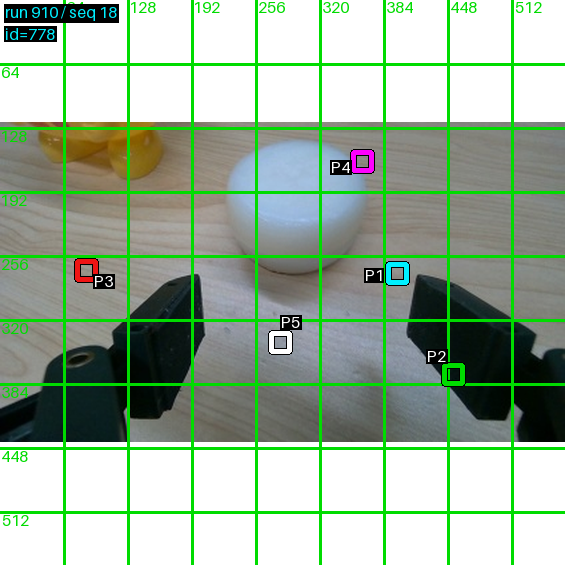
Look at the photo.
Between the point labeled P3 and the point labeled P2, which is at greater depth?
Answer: the point labeled P3
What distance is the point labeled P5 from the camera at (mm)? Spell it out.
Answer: one hundred twenty-eight millimetres
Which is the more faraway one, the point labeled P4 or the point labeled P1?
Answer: the point labeled P4
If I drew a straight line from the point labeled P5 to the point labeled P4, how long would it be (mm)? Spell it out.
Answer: one hundred thirty-nine millimetres
